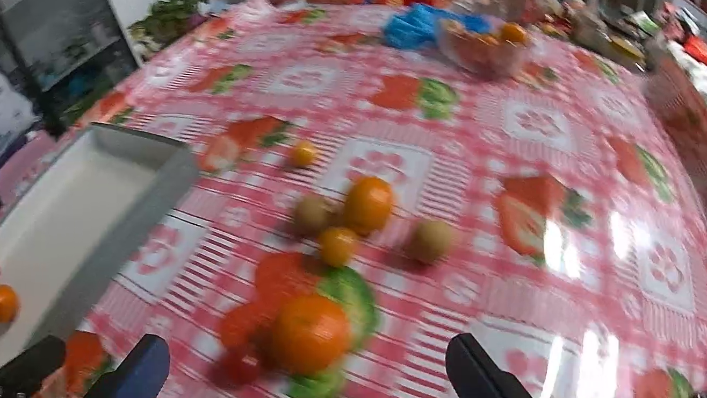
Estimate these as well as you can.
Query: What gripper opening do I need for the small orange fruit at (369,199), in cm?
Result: 2.7cm
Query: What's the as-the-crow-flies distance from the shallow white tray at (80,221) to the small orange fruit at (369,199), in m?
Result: 0.270m
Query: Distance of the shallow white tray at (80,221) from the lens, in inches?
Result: 10.5in
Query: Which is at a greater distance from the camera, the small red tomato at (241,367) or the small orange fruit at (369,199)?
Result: the small orange fruit
